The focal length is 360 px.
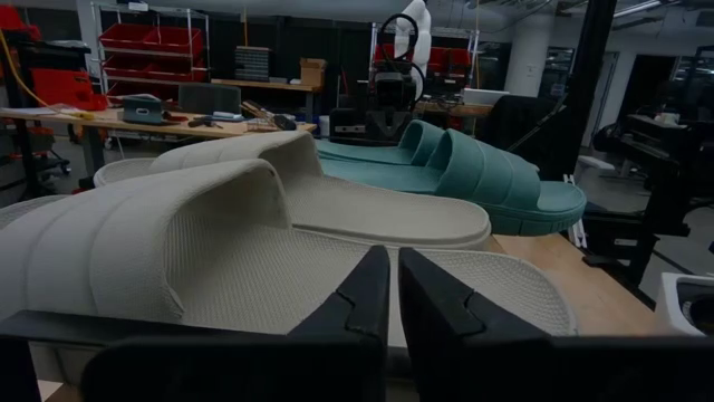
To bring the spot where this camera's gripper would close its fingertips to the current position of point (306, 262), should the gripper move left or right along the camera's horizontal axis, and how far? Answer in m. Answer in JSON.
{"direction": "left", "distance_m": 0.037}

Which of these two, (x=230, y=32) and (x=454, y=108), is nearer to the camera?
(x=454, y=108)

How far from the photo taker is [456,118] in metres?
2.707

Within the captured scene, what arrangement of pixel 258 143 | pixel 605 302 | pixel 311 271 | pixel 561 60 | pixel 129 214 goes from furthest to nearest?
pixel 561 60 > pixel 605 302 > pixel 258 143 > pixel 311 271 > pixel 129 214

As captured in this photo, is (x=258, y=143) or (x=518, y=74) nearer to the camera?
(x=258, y=143)

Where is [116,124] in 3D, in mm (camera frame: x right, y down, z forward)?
(-1363, -448, 2010)

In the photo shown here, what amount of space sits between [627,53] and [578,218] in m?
5.744

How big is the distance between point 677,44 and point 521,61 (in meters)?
1.932

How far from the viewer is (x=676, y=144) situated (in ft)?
2.340

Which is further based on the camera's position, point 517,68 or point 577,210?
point 517,68

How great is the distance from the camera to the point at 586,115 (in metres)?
0.683

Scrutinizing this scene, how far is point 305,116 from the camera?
4619mm

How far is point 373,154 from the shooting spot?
0.412m

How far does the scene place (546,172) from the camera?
0.732 m

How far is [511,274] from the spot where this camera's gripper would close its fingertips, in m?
0.072

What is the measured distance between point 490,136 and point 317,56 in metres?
3.131

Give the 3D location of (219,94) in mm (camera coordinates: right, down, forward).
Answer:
(-1093, -857, 2807)

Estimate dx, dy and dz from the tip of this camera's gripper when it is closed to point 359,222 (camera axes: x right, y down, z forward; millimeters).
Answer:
(-10, -8, 112)

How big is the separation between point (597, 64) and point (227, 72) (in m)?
4.769

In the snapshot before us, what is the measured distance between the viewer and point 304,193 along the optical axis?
0.257 metres

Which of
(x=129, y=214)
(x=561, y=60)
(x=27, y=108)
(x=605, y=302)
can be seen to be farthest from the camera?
(x=561, y=60)

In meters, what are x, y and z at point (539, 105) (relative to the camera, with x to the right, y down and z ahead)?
(1.022, -0.560, 2.039)

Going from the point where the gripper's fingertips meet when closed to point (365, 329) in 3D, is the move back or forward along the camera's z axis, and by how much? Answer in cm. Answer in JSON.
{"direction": "back", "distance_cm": 4.9}

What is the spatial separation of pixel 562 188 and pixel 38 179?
3.423 meters

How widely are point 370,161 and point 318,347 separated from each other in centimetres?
35.3

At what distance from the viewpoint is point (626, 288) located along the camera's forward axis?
52.2 cm

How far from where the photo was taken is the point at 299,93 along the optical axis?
4604 millimetres
